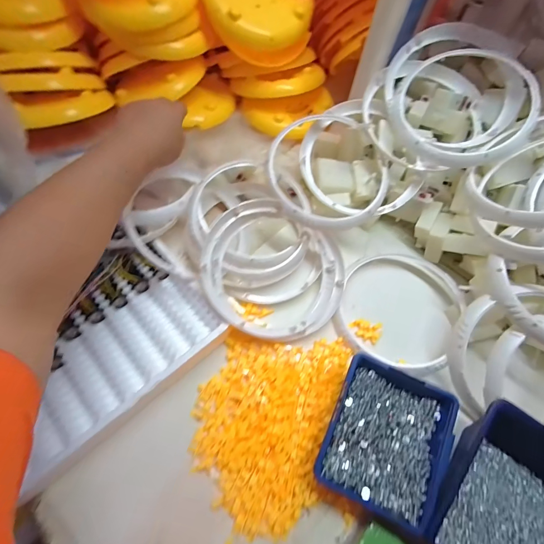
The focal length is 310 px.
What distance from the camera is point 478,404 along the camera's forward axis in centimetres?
37.4

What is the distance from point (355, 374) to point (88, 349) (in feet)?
1.07

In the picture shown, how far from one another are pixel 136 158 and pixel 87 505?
1.235 feet

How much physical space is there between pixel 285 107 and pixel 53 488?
2.199 feet

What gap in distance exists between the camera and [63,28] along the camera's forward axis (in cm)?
50.1

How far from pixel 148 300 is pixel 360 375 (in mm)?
293

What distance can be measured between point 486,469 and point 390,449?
105 mm

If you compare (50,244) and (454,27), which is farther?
(454,27)

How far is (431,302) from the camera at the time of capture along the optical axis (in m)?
0.46

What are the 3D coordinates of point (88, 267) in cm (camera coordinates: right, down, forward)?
(-17.7, -0.4, 30.2)

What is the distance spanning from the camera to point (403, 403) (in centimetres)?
35.7

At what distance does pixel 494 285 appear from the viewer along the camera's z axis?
0.38m

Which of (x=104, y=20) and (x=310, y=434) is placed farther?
(x=104, y=20)

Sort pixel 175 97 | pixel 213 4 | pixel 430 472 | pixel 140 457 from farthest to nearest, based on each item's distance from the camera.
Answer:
pixel 175 97 > pixel 213 4 > pixel 140 457 > pixel 430 472

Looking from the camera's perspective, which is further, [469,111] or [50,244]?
[469,111]

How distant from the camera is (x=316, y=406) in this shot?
36.9 cm

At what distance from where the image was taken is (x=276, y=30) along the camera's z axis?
0.48m

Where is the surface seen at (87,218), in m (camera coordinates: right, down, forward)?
(-0.169, -0.049, 0.285)

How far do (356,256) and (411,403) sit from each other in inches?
8.77

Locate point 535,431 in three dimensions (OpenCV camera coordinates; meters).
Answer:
(0.276, 0.167, 0.326)

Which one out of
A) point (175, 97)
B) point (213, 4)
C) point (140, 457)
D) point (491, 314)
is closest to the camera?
point (140, 457)

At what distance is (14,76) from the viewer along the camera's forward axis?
480 mm

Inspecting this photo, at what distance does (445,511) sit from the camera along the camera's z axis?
30.1cm
